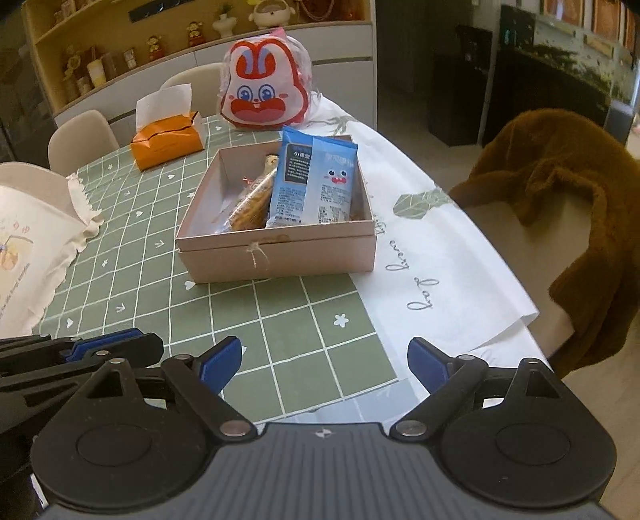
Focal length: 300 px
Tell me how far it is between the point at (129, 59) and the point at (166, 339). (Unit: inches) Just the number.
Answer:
63.7
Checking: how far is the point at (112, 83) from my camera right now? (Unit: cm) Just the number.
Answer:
94.0
